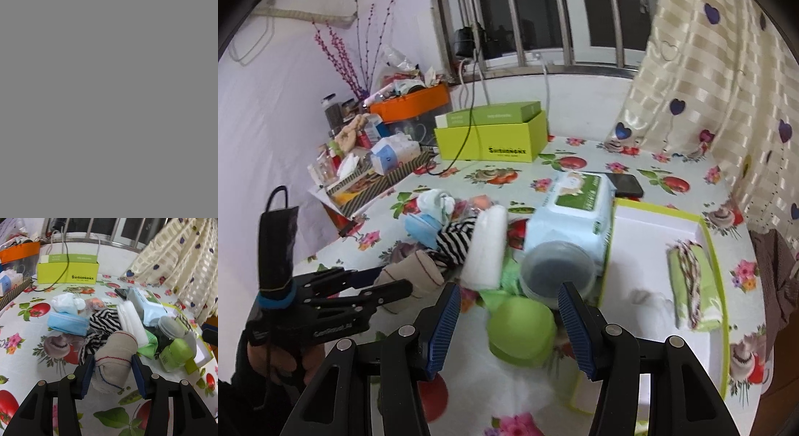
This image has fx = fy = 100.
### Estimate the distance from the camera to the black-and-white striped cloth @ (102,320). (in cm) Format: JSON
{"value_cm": 20.1}

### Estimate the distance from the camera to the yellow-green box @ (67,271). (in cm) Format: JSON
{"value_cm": 35.7}

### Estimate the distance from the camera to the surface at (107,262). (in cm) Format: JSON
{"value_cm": 51.6}

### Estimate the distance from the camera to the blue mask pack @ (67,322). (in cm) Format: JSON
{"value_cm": 19.0}

